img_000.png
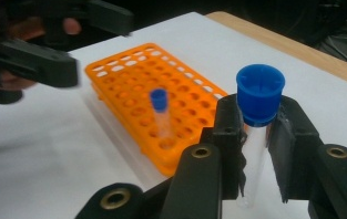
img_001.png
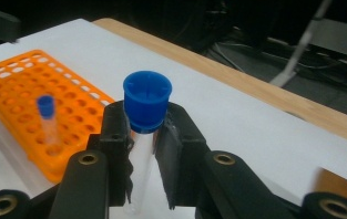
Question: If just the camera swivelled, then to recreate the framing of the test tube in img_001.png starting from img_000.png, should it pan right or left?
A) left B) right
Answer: B

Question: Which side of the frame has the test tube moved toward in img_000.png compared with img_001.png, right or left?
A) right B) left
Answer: A

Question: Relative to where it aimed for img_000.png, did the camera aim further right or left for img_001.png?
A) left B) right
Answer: B

